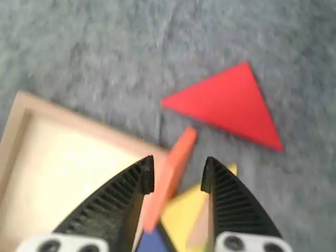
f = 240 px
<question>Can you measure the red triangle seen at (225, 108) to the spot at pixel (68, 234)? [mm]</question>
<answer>It comes to 137 mm.</answer>
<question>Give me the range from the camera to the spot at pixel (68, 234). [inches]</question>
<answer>Estimated at 3.0 in.</answer>
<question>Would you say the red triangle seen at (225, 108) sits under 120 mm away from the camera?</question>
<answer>Nope.</answer>
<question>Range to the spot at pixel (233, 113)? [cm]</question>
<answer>I'd estimate 18.0 cm.</answer>
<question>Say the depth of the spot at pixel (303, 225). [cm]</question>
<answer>18.7 cm.</answer>
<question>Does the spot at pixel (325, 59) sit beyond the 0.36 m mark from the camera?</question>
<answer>Nope.</answer>
